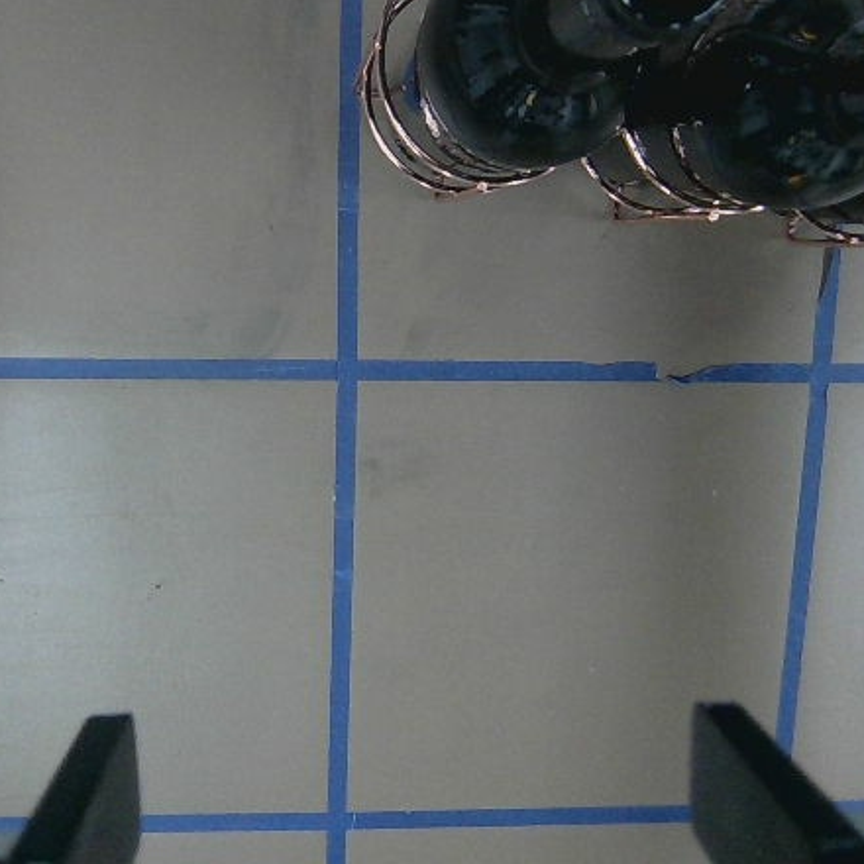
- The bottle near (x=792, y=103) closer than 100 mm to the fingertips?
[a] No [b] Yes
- [a]
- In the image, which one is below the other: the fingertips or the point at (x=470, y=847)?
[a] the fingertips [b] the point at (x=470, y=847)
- [b]
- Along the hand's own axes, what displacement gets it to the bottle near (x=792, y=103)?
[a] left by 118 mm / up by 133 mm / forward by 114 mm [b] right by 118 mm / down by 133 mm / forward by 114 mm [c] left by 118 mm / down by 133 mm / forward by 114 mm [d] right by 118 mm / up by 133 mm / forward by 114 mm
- [d]
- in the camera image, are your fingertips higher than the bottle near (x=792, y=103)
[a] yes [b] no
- [b]
